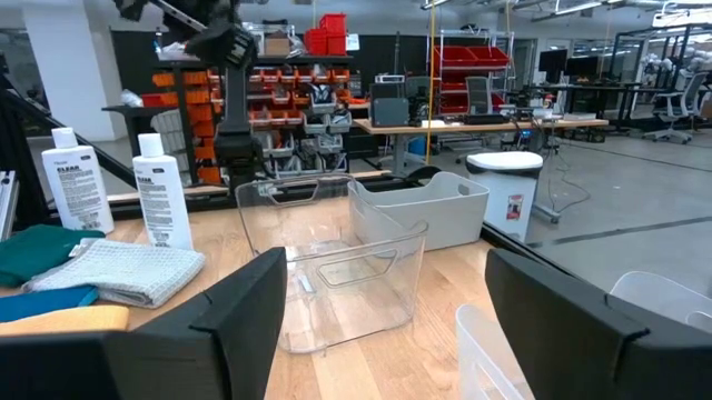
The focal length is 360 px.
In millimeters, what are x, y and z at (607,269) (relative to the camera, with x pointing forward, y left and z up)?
(2119, -1491, -405)

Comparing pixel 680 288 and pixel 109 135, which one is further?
pixel 109 135

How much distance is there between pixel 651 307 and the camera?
0.295 m

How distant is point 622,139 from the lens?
505.1 centimetres

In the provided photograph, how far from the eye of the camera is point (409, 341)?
355mm

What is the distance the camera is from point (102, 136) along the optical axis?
4299 millimetres

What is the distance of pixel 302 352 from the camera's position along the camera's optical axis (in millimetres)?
341

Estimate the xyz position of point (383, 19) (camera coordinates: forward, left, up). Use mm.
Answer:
(4135, -299, 2105)

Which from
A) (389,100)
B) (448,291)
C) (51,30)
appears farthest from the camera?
(51,30)

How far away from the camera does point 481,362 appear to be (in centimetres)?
24.9

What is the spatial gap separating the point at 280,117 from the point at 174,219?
2452mm

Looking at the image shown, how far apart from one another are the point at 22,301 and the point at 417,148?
3.256 metres

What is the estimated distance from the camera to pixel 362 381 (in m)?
0.308

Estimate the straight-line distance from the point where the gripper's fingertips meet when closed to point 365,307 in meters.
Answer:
0.271

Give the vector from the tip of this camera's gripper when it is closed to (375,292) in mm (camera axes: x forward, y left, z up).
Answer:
(251, -8, -73)

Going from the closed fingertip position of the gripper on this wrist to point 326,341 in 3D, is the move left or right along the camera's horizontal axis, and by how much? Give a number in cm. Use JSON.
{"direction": "left", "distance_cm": 4.1}

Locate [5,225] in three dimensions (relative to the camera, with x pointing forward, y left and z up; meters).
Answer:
(0.576, 0.569, -0.038)

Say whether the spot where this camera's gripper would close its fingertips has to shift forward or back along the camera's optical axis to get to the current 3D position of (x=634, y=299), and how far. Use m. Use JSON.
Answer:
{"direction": "forward", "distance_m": 0.195}

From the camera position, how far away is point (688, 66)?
4188 millimetres

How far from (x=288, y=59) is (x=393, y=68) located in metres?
1.701

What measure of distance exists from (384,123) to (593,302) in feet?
8.219

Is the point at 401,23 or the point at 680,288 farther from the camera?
the point at 401,23

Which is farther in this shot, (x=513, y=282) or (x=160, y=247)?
(x=160, y=247)

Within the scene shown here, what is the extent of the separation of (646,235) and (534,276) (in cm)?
319.7

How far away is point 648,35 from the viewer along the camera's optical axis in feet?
14.316

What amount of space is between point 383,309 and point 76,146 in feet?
1.915

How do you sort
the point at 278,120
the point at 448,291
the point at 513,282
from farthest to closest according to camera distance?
the point at 278,120
the point at 448,291
the point at 513,282
